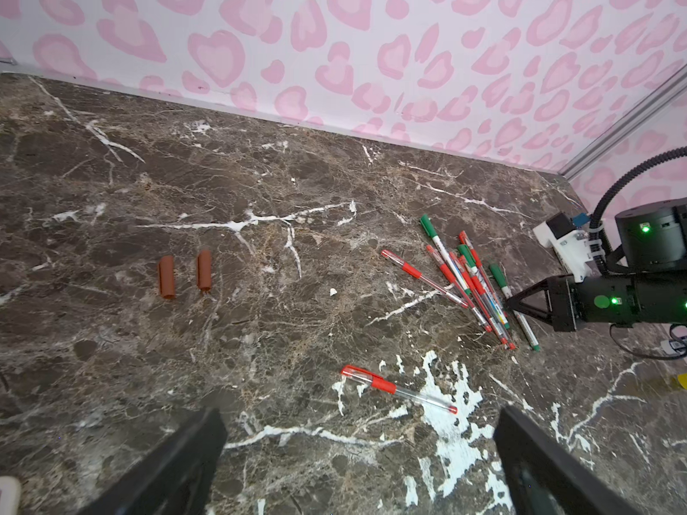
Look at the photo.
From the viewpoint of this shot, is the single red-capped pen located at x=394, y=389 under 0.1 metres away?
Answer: No.
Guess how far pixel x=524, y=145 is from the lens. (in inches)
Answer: 27.2 inches.
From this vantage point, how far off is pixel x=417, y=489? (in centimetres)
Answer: 29.4 centimetres.
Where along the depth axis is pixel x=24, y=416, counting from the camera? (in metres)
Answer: 0.232 metres.
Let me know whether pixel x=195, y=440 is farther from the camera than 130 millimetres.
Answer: No.
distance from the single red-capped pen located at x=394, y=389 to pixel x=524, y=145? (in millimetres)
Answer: 666 millimetres.
